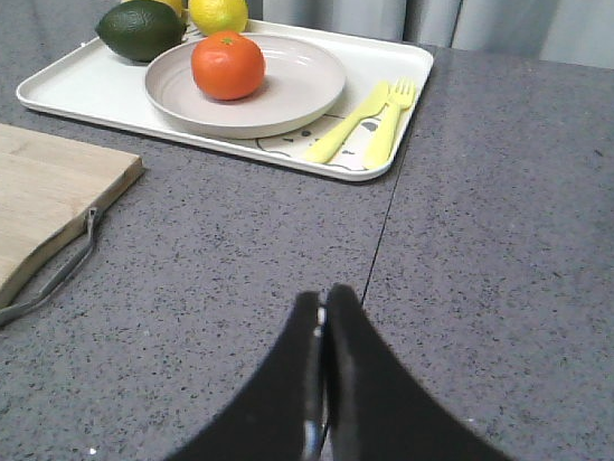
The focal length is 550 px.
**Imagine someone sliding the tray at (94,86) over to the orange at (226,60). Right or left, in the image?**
Right

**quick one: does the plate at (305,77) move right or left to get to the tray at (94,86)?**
Left

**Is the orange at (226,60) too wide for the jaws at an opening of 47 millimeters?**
Yes

